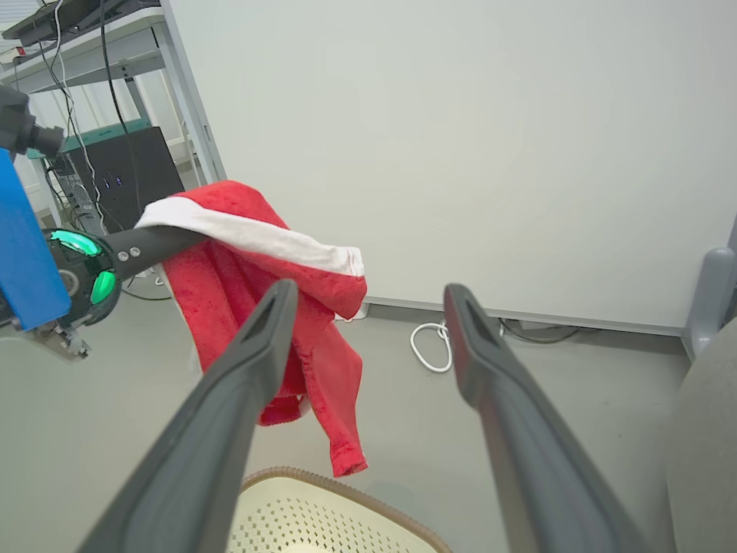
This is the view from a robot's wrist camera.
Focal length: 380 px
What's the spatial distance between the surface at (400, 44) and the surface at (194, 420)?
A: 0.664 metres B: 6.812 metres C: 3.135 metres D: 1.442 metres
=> A
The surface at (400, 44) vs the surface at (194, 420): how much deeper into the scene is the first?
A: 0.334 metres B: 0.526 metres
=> B
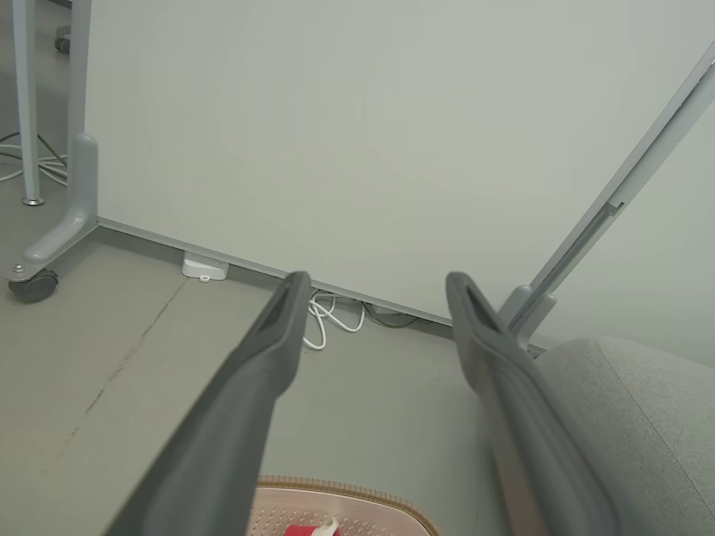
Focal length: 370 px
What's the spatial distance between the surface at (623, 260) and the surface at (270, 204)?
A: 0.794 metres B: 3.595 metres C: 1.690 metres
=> A
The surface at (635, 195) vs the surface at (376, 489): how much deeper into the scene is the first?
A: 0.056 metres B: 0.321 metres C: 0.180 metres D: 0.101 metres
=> D
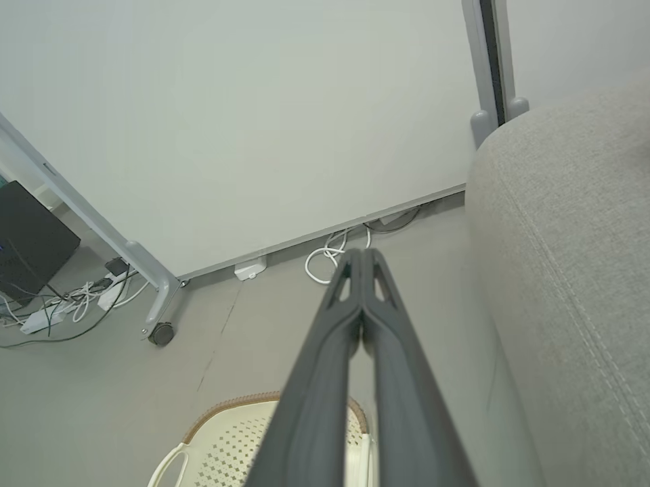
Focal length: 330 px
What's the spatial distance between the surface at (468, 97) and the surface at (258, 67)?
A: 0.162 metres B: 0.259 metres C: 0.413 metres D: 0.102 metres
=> C
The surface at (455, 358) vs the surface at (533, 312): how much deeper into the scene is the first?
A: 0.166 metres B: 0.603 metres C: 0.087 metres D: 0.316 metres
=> D
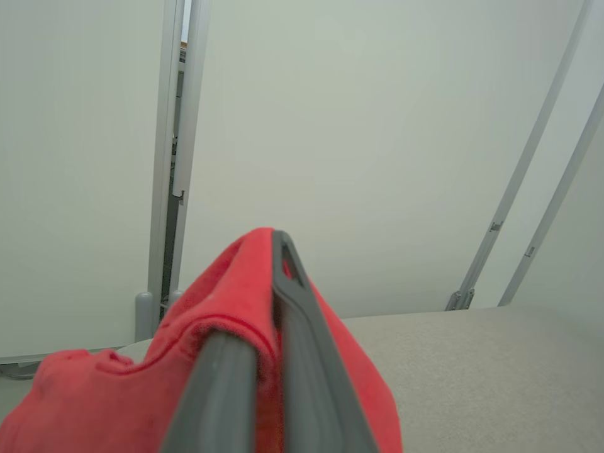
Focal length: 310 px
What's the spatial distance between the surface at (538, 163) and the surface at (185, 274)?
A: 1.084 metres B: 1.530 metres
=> A
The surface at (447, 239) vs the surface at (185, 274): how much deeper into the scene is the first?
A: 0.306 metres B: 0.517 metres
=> A
